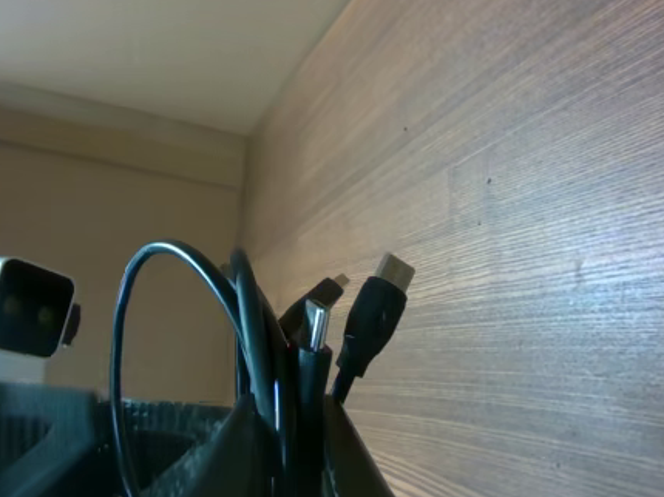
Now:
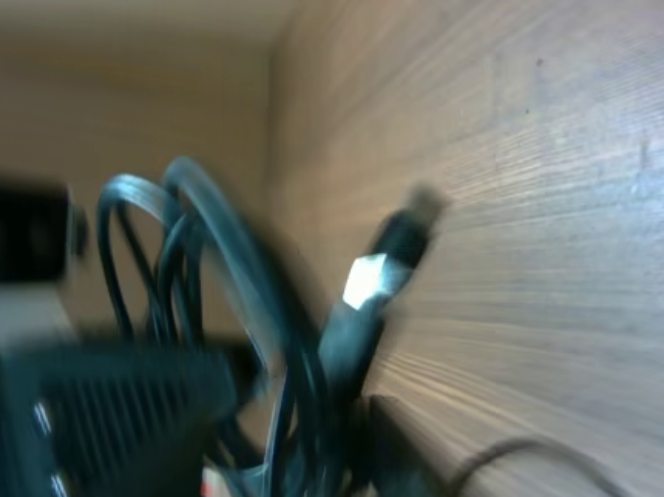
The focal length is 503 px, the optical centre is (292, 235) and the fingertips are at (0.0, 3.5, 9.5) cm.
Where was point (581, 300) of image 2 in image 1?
[527, 402]
